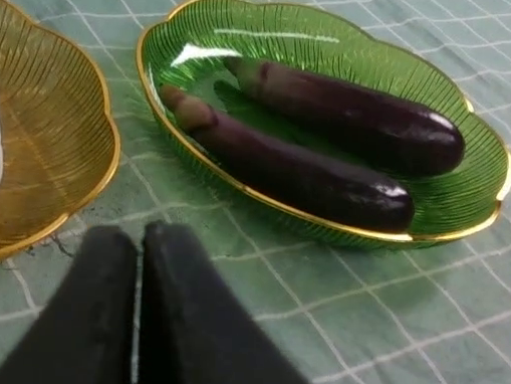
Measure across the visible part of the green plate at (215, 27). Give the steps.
Physical size ≈ 25.3 cm
Opposite edges: (143, 34), (498, 212)
Size in pixels = √((498 − 143)² + (212 − 34)²) = 397 px
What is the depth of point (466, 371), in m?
0.509
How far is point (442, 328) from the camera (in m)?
0.534
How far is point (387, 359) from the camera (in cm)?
49.9
